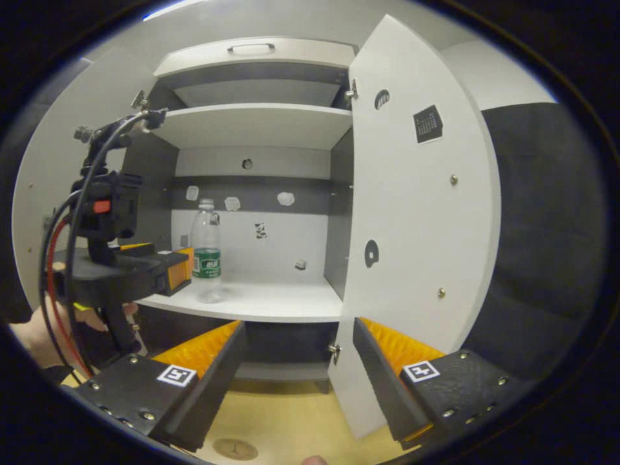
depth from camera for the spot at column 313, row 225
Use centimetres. 62.7 centimetres
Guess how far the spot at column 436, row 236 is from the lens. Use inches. 6.0 inches
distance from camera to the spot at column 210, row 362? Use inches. 3.0 inches
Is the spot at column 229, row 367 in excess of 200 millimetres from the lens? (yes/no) no
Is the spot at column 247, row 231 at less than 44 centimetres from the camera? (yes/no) no
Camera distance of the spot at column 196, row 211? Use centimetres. 55.2 centimetres
